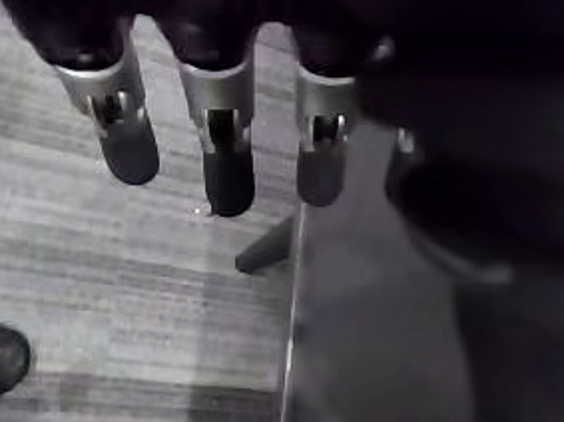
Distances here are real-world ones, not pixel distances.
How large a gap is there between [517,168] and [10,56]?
23.24 inches

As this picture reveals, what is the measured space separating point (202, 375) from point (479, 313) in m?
0.52

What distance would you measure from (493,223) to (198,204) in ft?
1.76

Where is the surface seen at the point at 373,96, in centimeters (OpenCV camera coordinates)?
(1.2, -1.5, 8.0)

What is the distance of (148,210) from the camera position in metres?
0.58

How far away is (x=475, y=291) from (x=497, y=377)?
15 mm

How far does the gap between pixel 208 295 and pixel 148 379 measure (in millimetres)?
96

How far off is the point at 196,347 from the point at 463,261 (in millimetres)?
519

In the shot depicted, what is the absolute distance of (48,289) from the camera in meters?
0.54

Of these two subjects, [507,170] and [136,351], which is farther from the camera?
[136,351]

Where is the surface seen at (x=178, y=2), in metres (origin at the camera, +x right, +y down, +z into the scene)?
(-0.016, -0.031, 0.096)

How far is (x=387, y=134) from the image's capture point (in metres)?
0.35

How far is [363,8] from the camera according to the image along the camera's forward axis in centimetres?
7.3

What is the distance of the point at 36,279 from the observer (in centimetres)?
53.6

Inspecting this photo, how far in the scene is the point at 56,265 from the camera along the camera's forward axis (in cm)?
54.2

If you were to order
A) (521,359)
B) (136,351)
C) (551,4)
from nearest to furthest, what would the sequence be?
(551,4)
(521,359)
(136,351)

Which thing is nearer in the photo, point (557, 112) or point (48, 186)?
point (557, 112)

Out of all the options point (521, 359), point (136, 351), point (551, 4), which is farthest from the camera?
point (136, 351)

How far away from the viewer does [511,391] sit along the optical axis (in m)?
0.08

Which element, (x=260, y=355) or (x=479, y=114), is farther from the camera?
(x=260, y=355)

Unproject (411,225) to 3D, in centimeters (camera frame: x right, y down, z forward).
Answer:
(1.7, 0.2, 8.1)

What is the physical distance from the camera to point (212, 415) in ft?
1.84

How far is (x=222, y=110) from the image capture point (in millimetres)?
153
